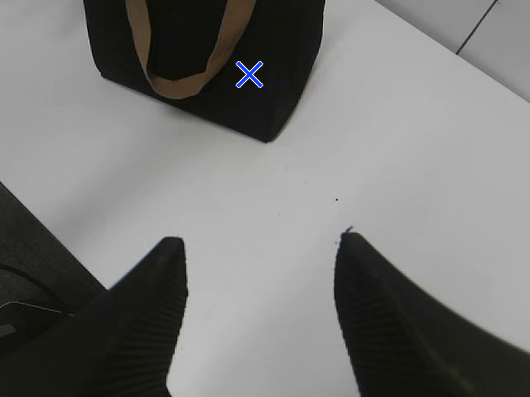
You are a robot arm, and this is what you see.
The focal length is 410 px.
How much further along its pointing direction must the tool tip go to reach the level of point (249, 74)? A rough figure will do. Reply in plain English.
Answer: 14 in or so.
